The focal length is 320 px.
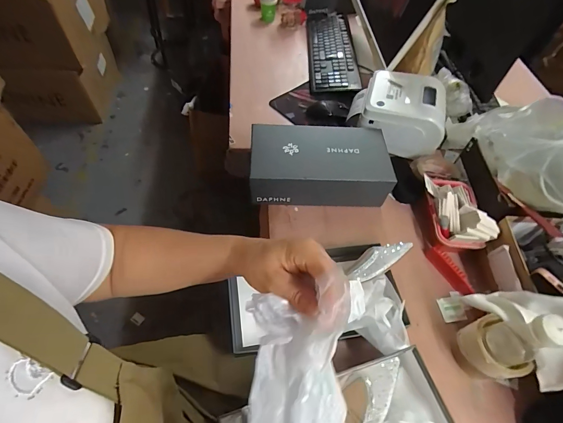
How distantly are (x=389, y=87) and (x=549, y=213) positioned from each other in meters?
0.42

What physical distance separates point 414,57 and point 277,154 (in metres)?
0.46

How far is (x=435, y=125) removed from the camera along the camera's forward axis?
2.341ft

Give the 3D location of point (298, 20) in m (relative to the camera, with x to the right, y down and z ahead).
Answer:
(0.059, -0.670, 1.112)

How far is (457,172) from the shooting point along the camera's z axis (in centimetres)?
74.0

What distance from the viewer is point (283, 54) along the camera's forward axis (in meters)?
1.01

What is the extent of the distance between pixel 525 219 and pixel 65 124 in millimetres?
2009

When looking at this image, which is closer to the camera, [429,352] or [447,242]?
[429,352]

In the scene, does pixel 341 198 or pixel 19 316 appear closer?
pixel 19 316

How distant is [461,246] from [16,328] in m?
0.66

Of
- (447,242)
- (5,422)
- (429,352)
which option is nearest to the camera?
(5,422)

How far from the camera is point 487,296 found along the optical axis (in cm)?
54.0

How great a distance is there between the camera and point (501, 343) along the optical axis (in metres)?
0.50

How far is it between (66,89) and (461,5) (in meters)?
1.71

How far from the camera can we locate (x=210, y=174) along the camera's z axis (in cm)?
143.8

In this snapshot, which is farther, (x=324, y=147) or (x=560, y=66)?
(x=560, y=66)

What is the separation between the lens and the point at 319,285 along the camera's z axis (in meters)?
0.25

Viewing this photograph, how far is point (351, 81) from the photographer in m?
0.93

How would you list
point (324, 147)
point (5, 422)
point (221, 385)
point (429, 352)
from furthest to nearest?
point (324, 147) > point (429, 352) > point (221, 385) > point (5, 422)

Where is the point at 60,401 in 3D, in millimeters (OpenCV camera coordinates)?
(-158, 136, 226)

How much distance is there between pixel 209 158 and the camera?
1410 mm

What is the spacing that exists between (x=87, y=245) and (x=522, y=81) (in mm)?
1049

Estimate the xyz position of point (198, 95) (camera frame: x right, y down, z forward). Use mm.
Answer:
(-396, -556, 1520)
